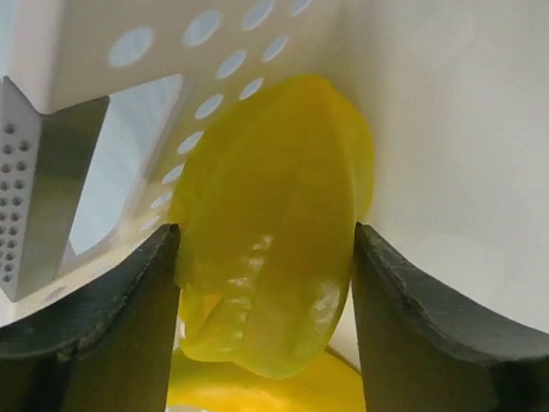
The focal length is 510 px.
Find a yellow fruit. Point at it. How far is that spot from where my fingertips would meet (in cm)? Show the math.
Where the fingertips would meet: at (272, 234), depth ≈ 14.9 cm
Yellow fruit: at (272, 197), depth ≈ 12.4 cm
Ahead = object depth - fingertip depth = 12.4 - 14.9 = -2.5 cm
Right of the fingertips ≈ 0.0 cm
Down from the fingertips ≈ -1.2 cm
Straight-line distance = √(ahead² + right² + down²) = √((-2.5)² + 0.0² + (-1.2)²) = 2.8 cm
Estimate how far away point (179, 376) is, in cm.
17.4
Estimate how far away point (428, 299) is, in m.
0.087
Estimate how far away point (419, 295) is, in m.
0.089
